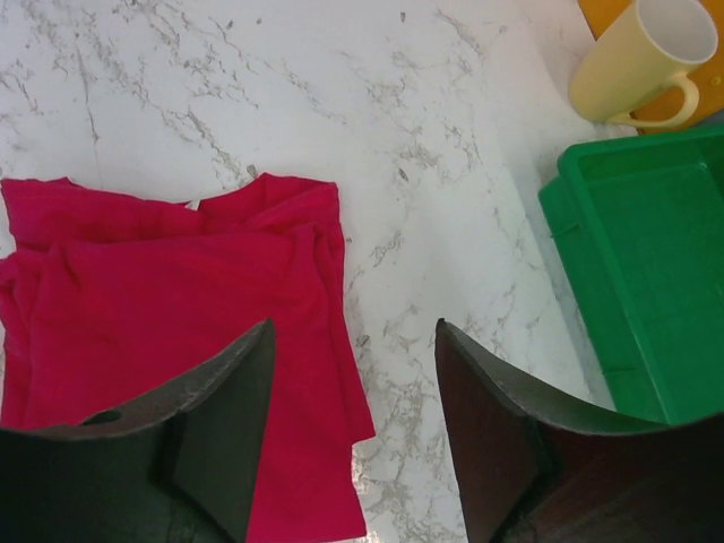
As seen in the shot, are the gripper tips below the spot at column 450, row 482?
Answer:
no
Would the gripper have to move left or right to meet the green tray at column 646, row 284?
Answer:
right
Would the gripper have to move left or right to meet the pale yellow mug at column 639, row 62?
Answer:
right
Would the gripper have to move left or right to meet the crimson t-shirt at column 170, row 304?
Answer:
left
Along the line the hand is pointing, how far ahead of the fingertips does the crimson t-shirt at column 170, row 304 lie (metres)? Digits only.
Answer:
0.092
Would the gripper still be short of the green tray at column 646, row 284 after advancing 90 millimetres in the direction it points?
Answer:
yes
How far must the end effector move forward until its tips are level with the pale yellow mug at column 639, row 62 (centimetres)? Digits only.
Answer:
29.7
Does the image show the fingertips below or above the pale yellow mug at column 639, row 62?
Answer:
below
